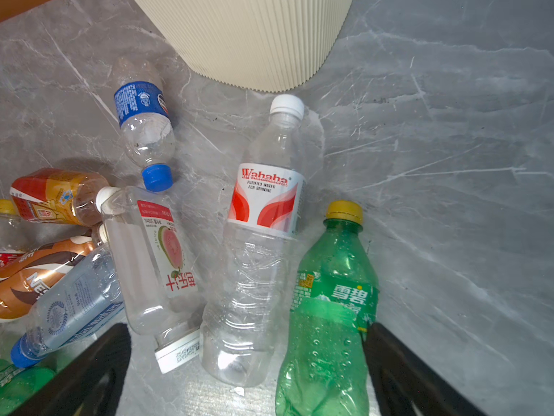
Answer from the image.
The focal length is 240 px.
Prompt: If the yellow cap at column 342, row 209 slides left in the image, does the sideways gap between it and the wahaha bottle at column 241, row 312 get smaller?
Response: yes

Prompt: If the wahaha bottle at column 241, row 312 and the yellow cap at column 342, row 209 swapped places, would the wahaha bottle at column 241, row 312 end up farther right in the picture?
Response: yes

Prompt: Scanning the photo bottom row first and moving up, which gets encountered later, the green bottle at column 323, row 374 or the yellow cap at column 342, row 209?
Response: the yellow cap

